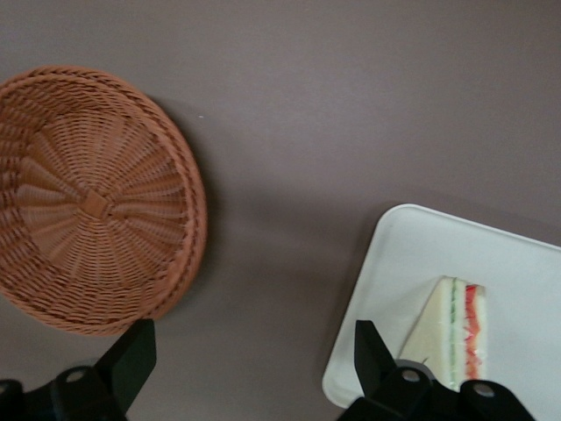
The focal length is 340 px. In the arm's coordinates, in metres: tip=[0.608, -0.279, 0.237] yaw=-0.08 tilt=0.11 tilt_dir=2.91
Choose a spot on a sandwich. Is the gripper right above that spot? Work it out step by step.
Sandwich: at (451, 329)
Going straight down, the gripper lands at: (293, 229)
Gap right in the image ≈ 0.165 m
Gap up in the image ≈ -0.094 m
Image right, in the arm's axes = (cos(yaw), sin(yaw)) = (cos(-0.08), sin(-0.08)) = (0.997, -0.080)
Image up, in the arm's axes = (-sin(yaw), cos(yaw)) = (0.080, 0.997)
Move = gap right × image right + gap up × image up = 0.165 × (0.997, -0.080) + (-0.094) × (0.080, 0.997) = (0.157, -0.107) m
Target = tip + move = (0.608, -0.279) + (0.157, -0.107) = (0.765, -0.386) m
Distance to move = √(0.157² + (-0.107)²) = 0.190 m
Lined up (within 0.02 m)? 0.190 ≥ 0.02, so no
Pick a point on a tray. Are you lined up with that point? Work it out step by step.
Tray: at (526, 254)
Going straight down, the gripper lands at: (293, 229)
Gap right in the image ≈ 0.255 m
Gap up in the image ≈ -0.026 m
Image right, in the arm's axes = (cos(yaw), sin(yaw)) = (cos(-0.08), sin(-0.08)) = (0.997, -0.080)
Image up, in the arm's axes = (-sin(yaw), cos(yaw)) = (0.080, 0.997)
Move = gap right × image right + gap up × image up = 0.255 × (0.997, -0.080) + (-0.026) × (0.080, 0.997) = (0.252, -0.046) m
Target = tip + move = (0.608, -0.279) + (0.252, -0.046) = (0.860, -0.325) m
Distance to move = √(0.252² + (-0.046)²) = 0.256 m
Lined up (within 0.02 m)? 0.256 ≥ 0.02, so no
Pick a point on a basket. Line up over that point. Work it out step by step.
Basket: at (93, 201)
Going straight down, the gripper lands at: (293, 229)
Gap right in the image ≈ -0.238 m
Gap up in the image ≈ 0.036 m
Image right, in the arm's axes = (cos(yaw), sin(yaw)) = (cos(-0.08), sin(-0.08)) = (0.997, -0.080)
Image up, in the arm's axes = (-sin(yaw), cos(yaw)) = (0.080, 0.997)
Move = gap right × image right + gap up × image up = -0.238 × (0.997, -0.080) + 0.036 × (0.080, 0.997) = (-0.234, 0.055) m
Target = tip + move = (0.608, -0.279) + (-0.234, 0.055) = (0.374, -0.224) m
Distance to move = √((-0.234)² + 0.055²) = 0.240 m
Already lined up (within 0.02 m)? 0.240 ≥ 0.02, so no
